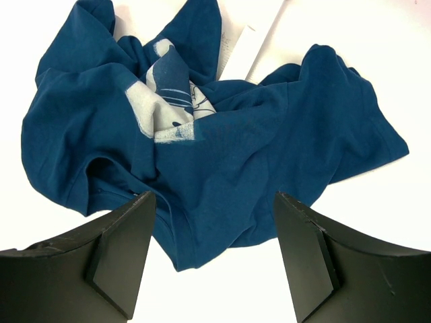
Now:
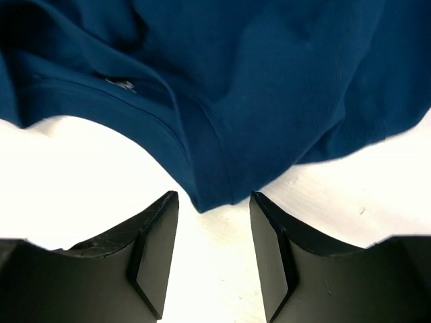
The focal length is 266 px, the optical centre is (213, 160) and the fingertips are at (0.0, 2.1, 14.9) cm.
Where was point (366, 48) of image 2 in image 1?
[261, 192]
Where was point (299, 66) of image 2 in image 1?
[231, 198]
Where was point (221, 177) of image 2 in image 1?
[191, 251]
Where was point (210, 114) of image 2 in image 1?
[188, 217]
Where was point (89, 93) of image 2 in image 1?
[123, 200]
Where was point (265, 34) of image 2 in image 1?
[216, 182]
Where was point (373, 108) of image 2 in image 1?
[270, 220]
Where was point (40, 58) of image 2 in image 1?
[102, 181]
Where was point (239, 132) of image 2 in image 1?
[201, 228]
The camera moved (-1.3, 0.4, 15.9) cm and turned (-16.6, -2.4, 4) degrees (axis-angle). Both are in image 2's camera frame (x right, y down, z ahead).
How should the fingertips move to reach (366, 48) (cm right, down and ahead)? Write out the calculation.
Match in image 1: (261, 192)
Lens distortion: small
Corrected for the turn = (261, 192) rotated by (16.6, 2.4, -4) degrees = (273, 110)
Disparity in x = 273 − 366 = -93 px
Pixels from centre = 273 − 213 = 60 px
Depth = (focal length × move right − pixels from centre × move ahead) ÷ disparity = (266 × (-1.3) − 60 × 15.9) ÷ (-93) = (-345.8 − 954) ÷ (-93) = -1299.8 ÷ (-93) = 14.0 cm
Right of the camera ≈ 8.2 cm
Down from the camera ≈ -6.0 cm
Offset = (right, down, depth) − fingertips = (8.2, -6.0, 14.0) − (0.0, 2.1, 14.9) = (8.2, -8.1, -0.9) cm
Between the fingers? no
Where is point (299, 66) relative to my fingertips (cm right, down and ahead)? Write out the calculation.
Match in image 1: (231, 198)
Lens distortion: small
Corrected for the turn = (231, 198) rotated by (16.6, 2.4, -4) degrees = (242, 119)
Disparity in x = 242 − 299 = -57 px
Pixels from centre = 242 − 213 = 29 px
Depth = (focal length × move right − pixels from centre × move ahead) ÷ disparity = (266 × (-1.3) − 29 × 15.9) ÷ (-57) = (-345.8 − 461.1) ÷ (-57) = -806.9 ÷ (-57) = 14.2 cm
Right of the camera = (x − centre x) × depth ÷ focal length = (299 − 213) × 14.2 ÷ 266 = 4.6 cm
Down from the camera = (y − centre y) × depth ÷ focal length = (66 − 160) × 14.2 ÷ 266 = -5.0 cm
Offset = (right, down, depth) − fingertips = (4.6, -5.0, 14.2) − (0.0, 2.1, 14.9) = (4.6, -7.1, -0.7) cm
Between the fingers? no
